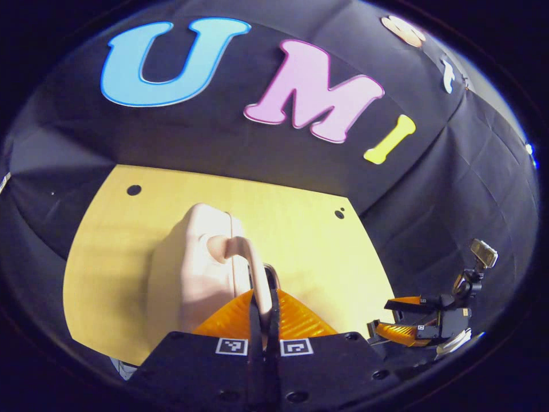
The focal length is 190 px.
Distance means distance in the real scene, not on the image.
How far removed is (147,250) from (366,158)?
2.662ft

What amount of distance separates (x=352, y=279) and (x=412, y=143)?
0.664 metres

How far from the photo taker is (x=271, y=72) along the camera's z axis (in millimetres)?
319

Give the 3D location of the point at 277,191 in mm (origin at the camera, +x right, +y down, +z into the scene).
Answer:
(11, -68, 744)

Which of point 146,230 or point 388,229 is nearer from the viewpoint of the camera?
point 146,230

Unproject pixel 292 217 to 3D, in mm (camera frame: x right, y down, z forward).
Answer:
(67, 49, 672)

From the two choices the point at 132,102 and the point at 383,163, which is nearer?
the point at 132,102

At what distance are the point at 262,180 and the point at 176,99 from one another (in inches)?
18.15

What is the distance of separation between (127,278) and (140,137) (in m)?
0.458

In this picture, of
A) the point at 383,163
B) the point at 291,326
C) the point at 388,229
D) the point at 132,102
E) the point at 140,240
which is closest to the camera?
the point at 291,326

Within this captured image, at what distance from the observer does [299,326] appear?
3.18 inches

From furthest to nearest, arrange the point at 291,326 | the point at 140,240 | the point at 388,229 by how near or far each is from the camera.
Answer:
the point at 388,229
the point at 140,240
the point at 291,326

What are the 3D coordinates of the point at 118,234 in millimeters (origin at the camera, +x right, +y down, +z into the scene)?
(-440, 89, 374)

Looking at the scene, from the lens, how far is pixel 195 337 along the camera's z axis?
0.058 meters

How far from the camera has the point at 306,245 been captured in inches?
23.75

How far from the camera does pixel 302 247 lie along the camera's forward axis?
0.591 meters

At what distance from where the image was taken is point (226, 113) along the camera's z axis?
0.410m

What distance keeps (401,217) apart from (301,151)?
2.335 feet

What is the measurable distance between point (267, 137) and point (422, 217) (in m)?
0.872

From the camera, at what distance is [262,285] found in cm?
11.9

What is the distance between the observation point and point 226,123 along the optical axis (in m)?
0.440

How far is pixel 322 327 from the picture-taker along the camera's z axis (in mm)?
78
